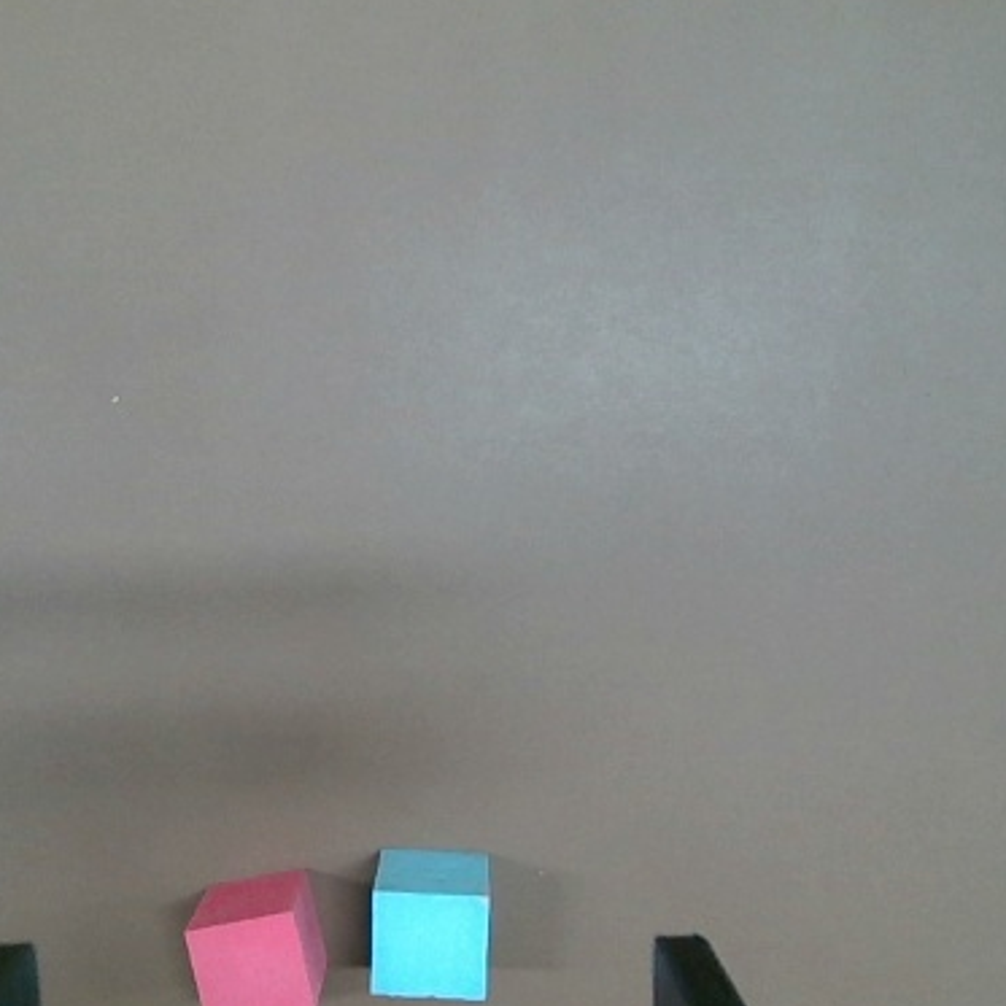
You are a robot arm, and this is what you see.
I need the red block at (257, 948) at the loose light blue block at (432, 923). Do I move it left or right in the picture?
right

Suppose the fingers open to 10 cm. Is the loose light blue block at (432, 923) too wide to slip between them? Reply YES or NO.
NO.

